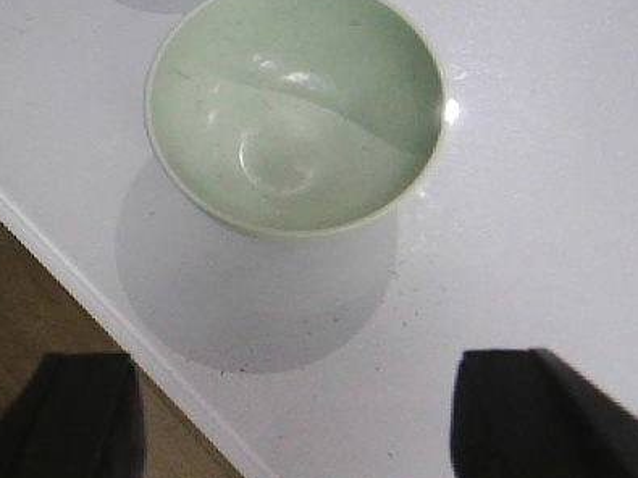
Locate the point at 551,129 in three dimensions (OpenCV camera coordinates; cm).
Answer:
(12.0, -5.7, 41.8)

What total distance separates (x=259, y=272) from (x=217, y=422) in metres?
0.072

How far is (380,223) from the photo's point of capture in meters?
0.392

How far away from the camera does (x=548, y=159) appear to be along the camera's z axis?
411 mm

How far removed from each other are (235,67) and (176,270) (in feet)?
0.337

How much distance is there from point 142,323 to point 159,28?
0.545ft

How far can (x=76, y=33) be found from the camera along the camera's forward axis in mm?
425

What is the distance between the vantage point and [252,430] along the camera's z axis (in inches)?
13.98

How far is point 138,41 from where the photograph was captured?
0.425m

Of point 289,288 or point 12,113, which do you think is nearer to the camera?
point 289,288

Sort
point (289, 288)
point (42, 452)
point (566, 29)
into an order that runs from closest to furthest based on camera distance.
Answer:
point (42, 452) → point (289, 288) → point (566, 29)

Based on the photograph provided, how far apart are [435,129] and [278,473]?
6.41 inches

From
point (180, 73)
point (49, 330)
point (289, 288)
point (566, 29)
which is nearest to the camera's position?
point (180, 73)

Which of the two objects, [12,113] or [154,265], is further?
[12,113]

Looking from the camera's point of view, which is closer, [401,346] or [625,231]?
[401,346]

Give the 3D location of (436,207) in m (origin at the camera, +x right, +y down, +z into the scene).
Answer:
(0.058, -0.016, 0.398)

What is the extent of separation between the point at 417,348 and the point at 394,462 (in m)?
0.052

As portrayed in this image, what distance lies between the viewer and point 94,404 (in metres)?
0.099

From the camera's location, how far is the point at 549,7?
0.448 metres

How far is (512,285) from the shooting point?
38.6 centimetres

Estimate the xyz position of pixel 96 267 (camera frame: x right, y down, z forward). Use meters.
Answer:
(-0.107, 0.014, 0.378)

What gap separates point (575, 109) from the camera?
1.390 ft
